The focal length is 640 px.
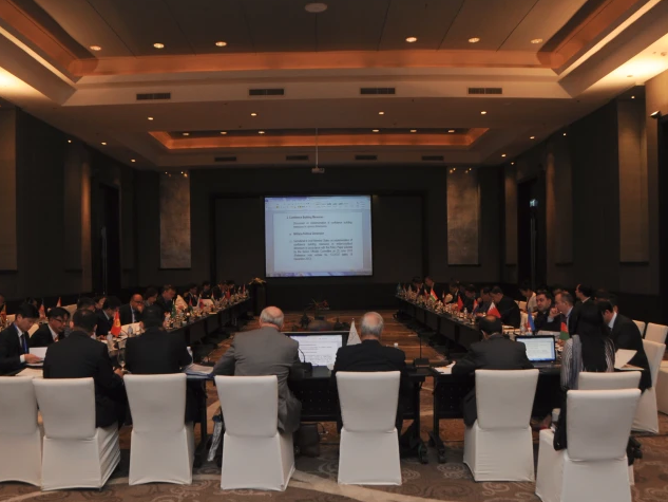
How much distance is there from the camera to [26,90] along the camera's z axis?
9.14m

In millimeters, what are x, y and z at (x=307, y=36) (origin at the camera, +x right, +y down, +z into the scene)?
(-368, -2982, 8992)

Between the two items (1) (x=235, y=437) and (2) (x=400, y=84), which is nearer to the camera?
(1) (x=235, y=437)

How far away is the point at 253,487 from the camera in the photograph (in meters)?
3.96

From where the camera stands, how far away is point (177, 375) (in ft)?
12.7

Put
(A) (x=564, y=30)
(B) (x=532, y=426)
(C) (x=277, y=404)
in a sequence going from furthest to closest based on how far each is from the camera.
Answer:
(A) (x=564, y=30) > (B) (x=532, y=426) > (C) (x=277, y=404)

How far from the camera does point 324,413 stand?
476 centimetres

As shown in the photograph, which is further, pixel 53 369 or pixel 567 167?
pixel 567 167

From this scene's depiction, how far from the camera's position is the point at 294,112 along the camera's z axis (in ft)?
35.1

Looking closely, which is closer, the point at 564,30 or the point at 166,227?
the point at 564,30

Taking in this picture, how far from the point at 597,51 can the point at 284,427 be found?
22.3ft

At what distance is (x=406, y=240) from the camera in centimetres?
1765

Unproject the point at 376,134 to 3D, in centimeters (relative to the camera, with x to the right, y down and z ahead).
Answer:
(104, -287, 1595)

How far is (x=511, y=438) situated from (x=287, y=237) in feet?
43.5

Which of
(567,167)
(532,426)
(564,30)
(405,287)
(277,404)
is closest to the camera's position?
(277,404)

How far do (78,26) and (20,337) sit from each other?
4642mm

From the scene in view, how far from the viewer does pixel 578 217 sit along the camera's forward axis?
465 inches

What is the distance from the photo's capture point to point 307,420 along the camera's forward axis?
4.72 metres

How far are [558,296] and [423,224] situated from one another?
1175cm

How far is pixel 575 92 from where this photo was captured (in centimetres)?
977

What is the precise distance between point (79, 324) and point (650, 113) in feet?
27.5

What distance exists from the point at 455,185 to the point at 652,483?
13.6 m

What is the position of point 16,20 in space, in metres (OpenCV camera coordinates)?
(-4.02, -2.91, 8.16)
